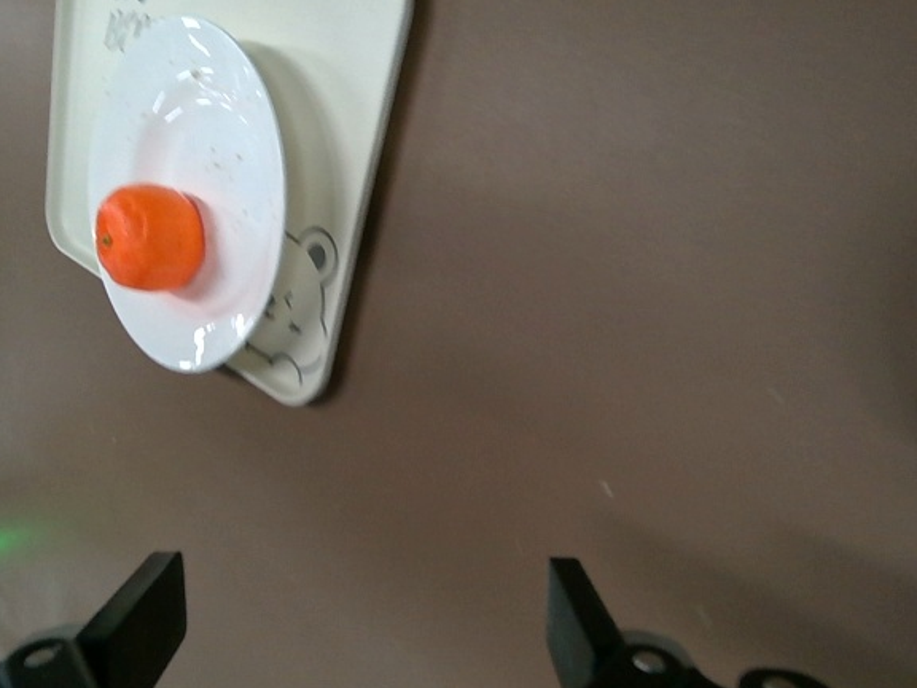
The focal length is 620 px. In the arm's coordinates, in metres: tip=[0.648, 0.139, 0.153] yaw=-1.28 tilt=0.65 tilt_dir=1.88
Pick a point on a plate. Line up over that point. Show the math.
Plate: pixel (187, 120)
Where the gripper would land: (586, 438)
Error right in the picture ≈ -0.277 m
Error up in the picture ≈ 0.182 m
Picture right, in the arm's axes = (cos(yaw), sin(yaw)) = (cos(-1.28), sin(-1.28)) = (0.287, -0.958)
Picture up, in the arm's axes = (-sin(yaw), cos(yaw)) = (0.958, 0.287)
Move = error right × picture right + error up × picture up = -0.277 × (0.287, -0.958) + 0.182 × (0.958, 0.287) = (0.095, 0.318) m
Goal = tip + move = (0.648, 0.139) + (0.095, 0.318) = (0.743, 0.457) m
Length of the move = √(0.095² + 0.318²) = 0.332 m
Already lined up (within 0.02 m)? 0.332 ≥ 0.02, so no
